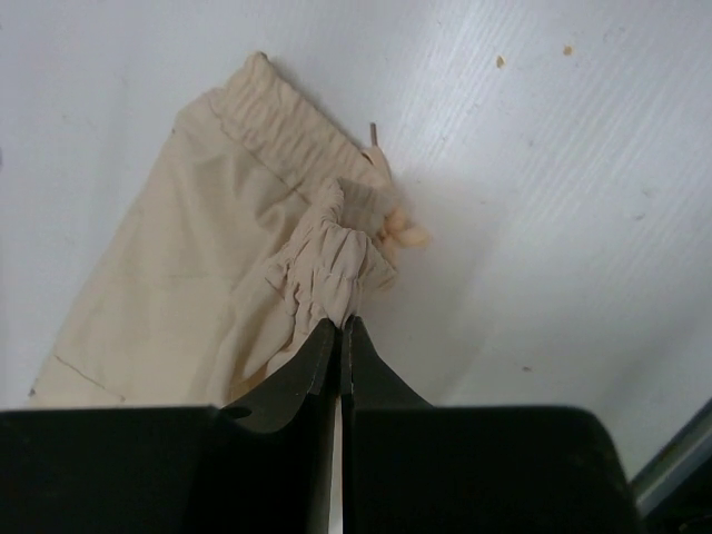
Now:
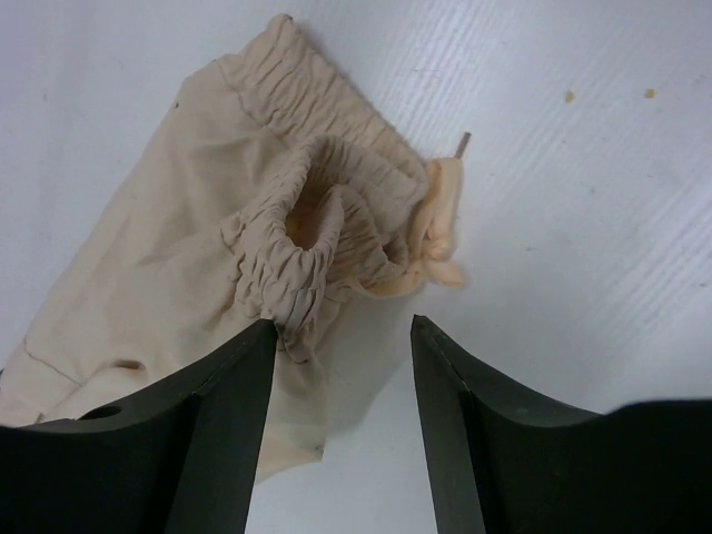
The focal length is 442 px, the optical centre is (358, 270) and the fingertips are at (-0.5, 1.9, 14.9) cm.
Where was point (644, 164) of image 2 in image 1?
[571, 112]
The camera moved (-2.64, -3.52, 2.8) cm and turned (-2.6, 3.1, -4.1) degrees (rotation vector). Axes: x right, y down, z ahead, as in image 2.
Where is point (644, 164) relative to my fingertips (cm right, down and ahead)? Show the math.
Match in image 1: (571, 112)
Lens distortion: small
Corrected for the turn = (571, 112) rotated by (2.6, -3.1, 4.1) degrees = (557, 108)
Disparity in x = 557 − 644 = -87 px
Pixels from centre = 557 − 358 = 199 px
Depth = (focal length × move right − pixels from centre × move ahead) / disparity = (442 × (-2.64) − 199 × 2.8) / (-87) = (-1166.88 − 557.2) / (-87) = -1724.08 / (-87) = 19.8 cm
Right of the camera ≈ 13.0 cm
Down from the camera ≈ -4.9 cm
From the fingertips = (right, down, depth) − fingertips = (13.0, -4.9, 19.8) − (-0.5, 1.9, 14.9) = (13.5, -6.8, 4.9) cm
Would closing now pinch that exact spot? no
